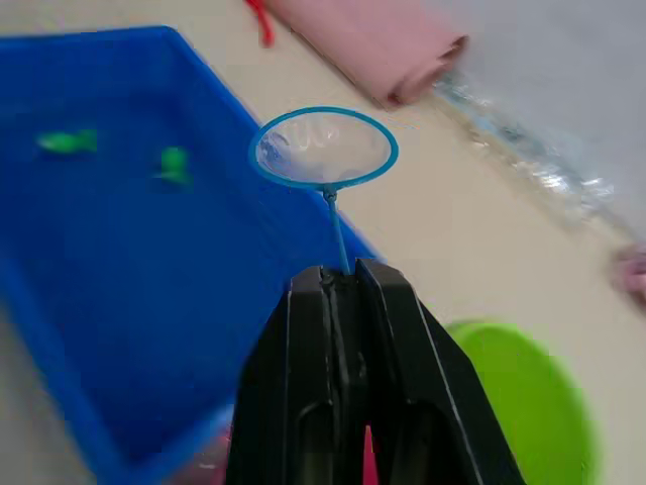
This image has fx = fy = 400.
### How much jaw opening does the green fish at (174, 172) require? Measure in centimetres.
Roughly 2.0 cm.

